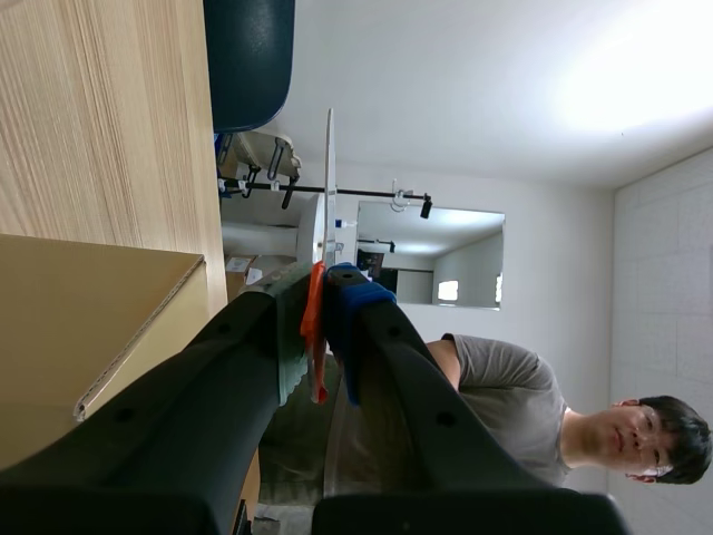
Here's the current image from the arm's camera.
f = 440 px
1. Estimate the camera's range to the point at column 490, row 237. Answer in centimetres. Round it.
266 centimetres
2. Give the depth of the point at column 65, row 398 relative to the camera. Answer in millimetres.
121 millimetres
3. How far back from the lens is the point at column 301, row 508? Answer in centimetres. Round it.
100 centimetres
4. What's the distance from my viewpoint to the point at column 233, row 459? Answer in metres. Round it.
0.08 metres
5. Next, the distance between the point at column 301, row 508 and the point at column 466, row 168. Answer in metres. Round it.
1.94 metres
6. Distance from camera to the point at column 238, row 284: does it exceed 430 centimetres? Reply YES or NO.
NO
